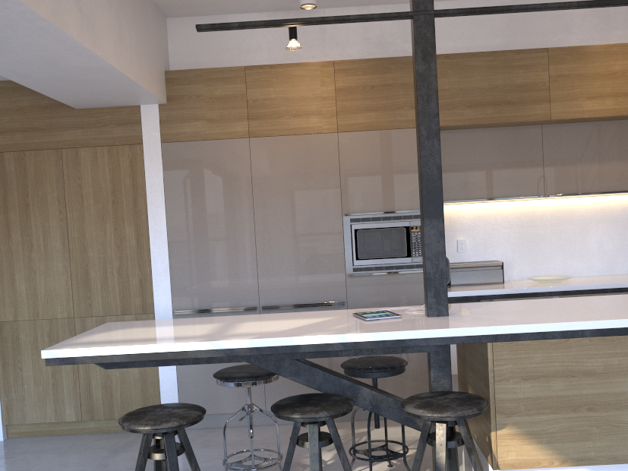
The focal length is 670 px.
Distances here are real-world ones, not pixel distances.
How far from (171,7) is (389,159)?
1763 mm

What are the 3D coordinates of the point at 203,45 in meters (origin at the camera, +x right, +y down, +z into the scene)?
(-0.76, -1.32, 4.75)

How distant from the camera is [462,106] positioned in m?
4.54

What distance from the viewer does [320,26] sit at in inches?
186

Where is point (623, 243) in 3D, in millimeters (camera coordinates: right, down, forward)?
(2369, 61, 5106)

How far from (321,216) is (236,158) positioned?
0.70 m

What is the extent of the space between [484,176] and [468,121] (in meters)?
0.44

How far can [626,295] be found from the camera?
11.6 feet

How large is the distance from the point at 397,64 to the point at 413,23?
1.41 meters

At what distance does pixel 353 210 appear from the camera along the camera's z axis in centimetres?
458

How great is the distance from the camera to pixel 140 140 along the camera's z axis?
4626mm

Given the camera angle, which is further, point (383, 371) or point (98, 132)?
point (98, 132)

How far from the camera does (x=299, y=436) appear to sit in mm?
2842

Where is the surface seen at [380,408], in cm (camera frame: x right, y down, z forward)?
(32, 83, 319)

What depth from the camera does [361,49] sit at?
15.5 ft

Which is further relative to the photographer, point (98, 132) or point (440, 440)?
point (98, 132)

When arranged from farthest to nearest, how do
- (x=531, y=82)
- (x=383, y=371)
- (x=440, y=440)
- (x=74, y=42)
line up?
(x=531, y=82) → (x=383, y=371) → (x=74, y=42) → (x=440, y=440)

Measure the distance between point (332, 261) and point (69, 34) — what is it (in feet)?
7.43

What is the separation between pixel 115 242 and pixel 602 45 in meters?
3.55

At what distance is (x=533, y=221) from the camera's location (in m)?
5.13

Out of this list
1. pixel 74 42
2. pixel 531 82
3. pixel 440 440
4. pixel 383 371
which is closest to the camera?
pixel 440 440

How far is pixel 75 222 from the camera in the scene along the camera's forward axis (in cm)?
465
